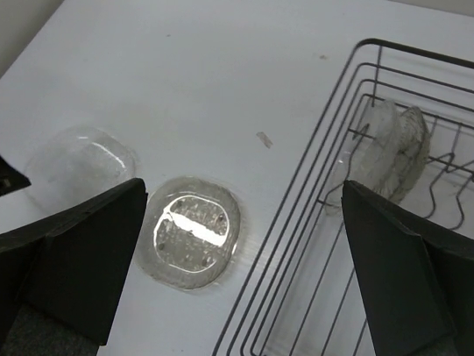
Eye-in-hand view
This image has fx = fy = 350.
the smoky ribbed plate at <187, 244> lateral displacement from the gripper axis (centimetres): left: 9
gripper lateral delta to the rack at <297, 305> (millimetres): right: 55
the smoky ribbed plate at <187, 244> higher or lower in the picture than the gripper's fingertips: lower
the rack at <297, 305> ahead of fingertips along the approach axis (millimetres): 34
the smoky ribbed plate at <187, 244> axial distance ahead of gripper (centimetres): 11
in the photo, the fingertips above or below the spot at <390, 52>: below
